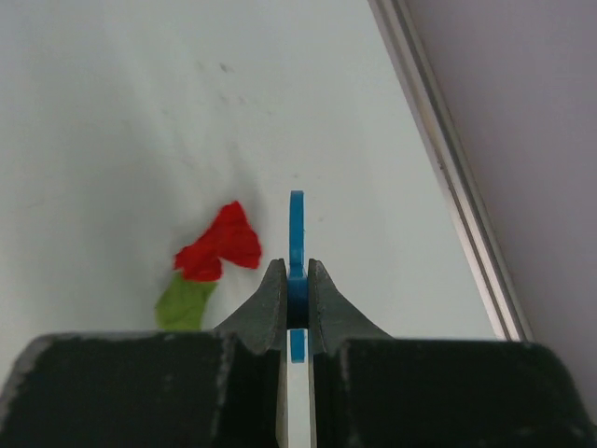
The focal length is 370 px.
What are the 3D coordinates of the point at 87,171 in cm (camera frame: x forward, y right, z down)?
(31.9, -19.0, -4.9)

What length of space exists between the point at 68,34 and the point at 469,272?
1.469 ft

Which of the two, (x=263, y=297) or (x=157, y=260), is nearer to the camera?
(x=263, y=297)

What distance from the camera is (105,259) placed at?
318 mm

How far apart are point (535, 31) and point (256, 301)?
0.345 m

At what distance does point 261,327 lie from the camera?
80 millimetres

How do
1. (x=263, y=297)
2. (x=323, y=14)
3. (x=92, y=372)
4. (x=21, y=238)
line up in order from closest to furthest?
1. (x=92, y=372)
2. (x=263, y=297)
3. (x=21, y=238)
4. (x=323, y=14)

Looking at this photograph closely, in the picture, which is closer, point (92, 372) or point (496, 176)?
point (92, 372)

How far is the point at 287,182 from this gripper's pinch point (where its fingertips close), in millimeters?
211

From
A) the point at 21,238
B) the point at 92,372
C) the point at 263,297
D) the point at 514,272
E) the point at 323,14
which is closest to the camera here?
the point at 92,372

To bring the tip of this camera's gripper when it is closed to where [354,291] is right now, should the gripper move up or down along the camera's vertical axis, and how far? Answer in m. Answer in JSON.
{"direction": "down", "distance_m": 0.047}

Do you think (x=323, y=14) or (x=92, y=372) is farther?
(x=323, y=14)

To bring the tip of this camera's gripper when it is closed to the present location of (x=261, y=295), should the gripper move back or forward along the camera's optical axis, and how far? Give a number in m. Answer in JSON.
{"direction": "back", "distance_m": 0.046}

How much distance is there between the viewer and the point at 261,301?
0.098m

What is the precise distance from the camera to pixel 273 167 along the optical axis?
0.350 meters

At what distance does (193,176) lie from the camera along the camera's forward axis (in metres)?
0.336

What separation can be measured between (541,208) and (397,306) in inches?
6.79

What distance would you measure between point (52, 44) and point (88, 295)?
0.736ft

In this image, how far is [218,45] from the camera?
1.139ft

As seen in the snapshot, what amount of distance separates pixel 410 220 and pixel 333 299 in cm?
29.3

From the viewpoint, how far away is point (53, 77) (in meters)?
0.319

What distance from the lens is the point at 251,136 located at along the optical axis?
0.348 meters

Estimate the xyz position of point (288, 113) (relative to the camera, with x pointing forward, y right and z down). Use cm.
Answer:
(35.6, -1.4, -11.0)

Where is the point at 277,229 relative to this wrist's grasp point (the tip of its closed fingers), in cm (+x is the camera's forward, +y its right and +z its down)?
(19.7, -2.3, -1.4)

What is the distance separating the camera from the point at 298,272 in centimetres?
12.3

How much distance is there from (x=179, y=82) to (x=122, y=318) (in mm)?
220

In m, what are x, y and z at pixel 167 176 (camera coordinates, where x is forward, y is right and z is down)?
(0.332, -0.123, -0.045)
